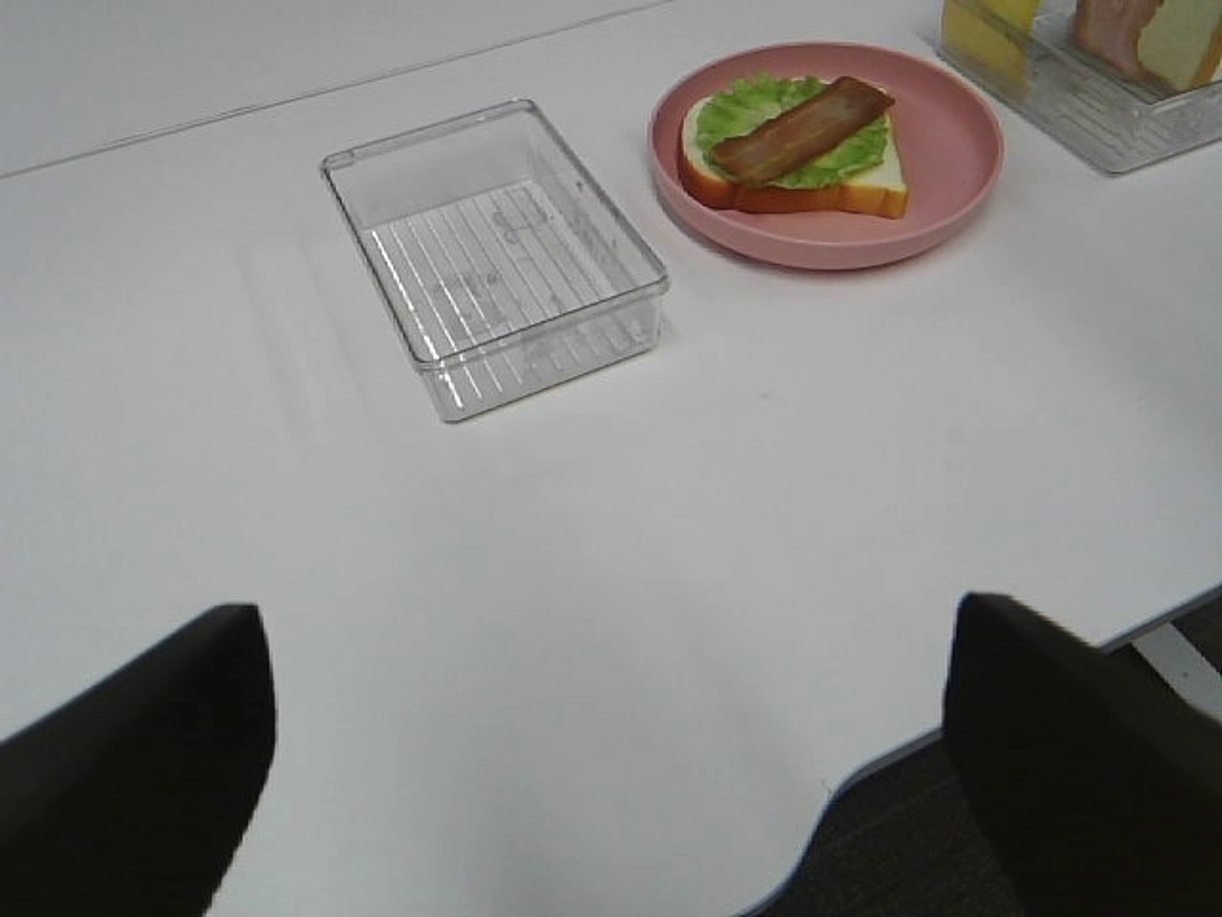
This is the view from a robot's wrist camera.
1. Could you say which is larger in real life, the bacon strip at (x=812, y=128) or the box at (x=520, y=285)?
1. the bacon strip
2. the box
2
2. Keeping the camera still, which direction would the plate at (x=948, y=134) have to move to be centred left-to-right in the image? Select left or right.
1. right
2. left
2
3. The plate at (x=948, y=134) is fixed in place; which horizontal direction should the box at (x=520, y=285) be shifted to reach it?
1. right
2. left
1
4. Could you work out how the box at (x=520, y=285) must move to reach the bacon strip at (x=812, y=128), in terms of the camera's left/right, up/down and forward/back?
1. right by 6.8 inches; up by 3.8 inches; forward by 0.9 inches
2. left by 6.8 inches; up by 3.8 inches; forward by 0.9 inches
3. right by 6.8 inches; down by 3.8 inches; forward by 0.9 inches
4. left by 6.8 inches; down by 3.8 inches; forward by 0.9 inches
1
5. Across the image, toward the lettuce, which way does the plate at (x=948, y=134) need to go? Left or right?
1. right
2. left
2
